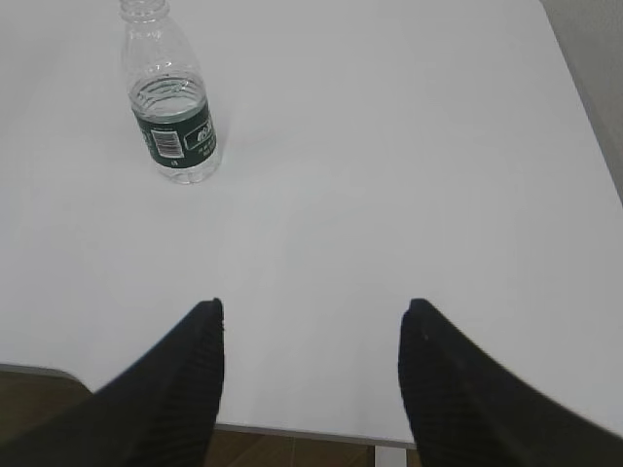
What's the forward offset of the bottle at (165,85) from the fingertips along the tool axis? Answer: Roughly 9.9 in
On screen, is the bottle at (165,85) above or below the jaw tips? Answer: Above
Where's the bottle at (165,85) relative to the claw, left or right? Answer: Left
